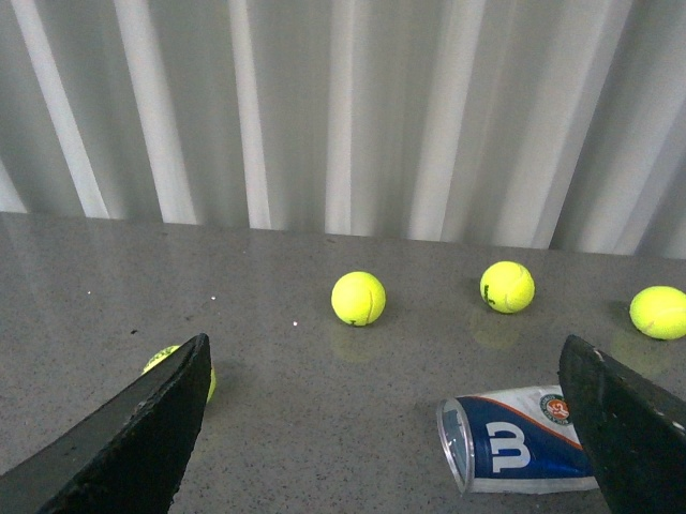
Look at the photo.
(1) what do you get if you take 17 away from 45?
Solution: 45 minus 17 is 28.
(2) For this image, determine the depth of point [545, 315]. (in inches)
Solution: about 23.1 inches
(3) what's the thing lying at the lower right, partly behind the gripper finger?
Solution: it's a blue and white can lying on its side.
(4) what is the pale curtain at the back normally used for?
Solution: blocking light or giving privacy
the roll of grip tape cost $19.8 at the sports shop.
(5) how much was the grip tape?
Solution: the grip tape cost $19.8.
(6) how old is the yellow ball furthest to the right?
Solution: can't tell that from the photo
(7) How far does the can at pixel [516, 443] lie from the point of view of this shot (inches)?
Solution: about 13.3 inches
